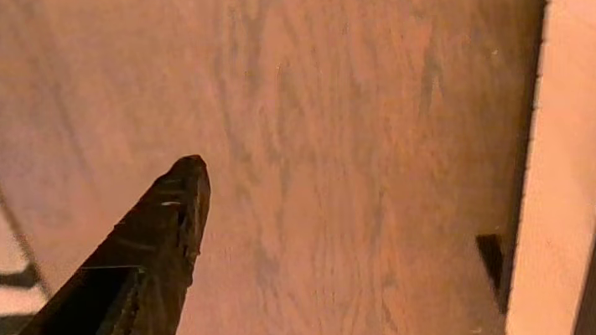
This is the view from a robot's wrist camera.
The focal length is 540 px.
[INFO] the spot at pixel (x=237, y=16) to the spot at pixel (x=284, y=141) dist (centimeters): 10.9
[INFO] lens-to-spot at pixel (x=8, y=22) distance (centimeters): 44.3
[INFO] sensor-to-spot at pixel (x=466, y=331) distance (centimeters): 57.4
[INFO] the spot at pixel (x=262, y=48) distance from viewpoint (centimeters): 44.1
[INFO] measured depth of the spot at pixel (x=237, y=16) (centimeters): 43.0
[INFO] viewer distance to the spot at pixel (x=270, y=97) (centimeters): 45.9
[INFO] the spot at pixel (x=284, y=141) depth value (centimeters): 47.7
